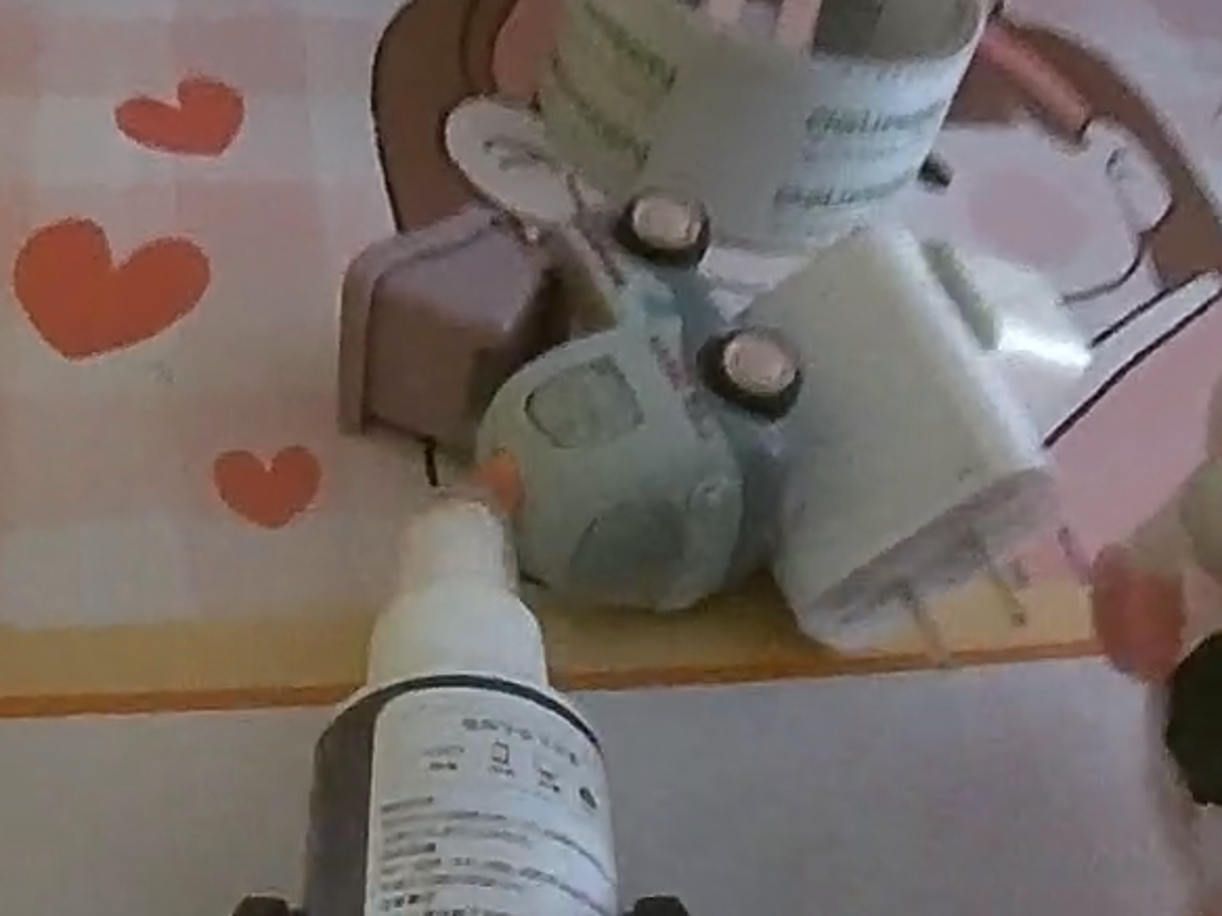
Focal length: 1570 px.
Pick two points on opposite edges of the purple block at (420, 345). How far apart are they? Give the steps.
Real span ≈ 4.3 cm
Opposite edges: (350, 431), (517, 228)
Span in pixels = √((517 - 350)² + (431 - 228)²) = 263 px
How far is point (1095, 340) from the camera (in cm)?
30.2
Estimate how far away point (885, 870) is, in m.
0.223
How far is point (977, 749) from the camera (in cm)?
23.9
